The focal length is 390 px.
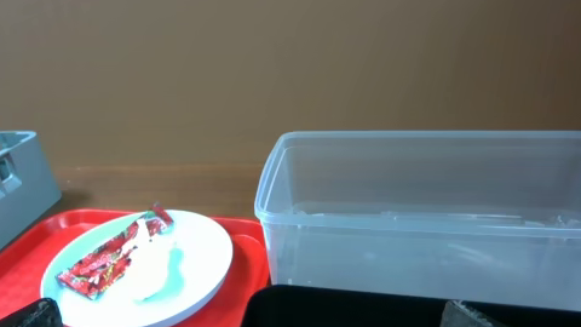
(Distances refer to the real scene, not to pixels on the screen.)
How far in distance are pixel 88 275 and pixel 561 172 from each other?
48.7 centimetres

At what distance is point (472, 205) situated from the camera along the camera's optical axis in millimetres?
450

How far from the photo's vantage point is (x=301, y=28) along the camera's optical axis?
55.4cm

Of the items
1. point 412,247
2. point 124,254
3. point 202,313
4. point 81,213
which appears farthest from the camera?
point 81,213

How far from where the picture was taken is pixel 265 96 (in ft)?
1.951

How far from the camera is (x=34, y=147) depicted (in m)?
0.497

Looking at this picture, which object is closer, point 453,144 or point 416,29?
point 453,144

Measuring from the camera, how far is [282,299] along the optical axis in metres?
0.312

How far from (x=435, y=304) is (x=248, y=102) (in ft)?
1.313

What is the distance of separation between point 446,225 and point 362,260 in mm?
63

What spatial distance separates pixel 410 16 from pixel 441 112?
14.2 centimetres

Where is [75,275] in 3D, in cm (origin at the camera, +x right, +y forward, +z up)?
(-21.2, 36.4, -11.1)

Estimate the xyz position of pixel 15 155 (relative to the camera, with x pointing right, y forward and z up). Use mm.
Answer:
(-350, 463, 10)

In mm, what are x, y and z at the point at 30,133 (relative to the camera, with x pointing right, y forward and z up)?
(-363, 514, 42)

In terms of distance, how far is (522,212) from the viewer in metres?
0.447

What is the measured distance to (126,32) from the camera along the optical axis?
0.567 metres

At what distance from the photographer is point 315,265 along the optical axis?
0.306 metres

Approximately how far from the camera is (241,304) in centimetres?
34.9

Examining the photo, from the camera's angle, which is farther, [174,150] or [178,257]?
[174,150]

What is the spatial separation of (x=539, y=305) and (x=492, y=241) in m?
0.077

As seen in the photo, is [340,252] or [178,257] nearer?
[340,252]

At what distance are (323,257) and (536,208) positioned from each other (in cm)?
27.8

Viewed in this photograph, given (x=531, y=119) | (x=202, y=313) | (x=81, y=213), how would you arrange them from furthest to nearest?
1. (x=531, y=119)
2. (x=81, y=213)
3. (x=202, y=313)
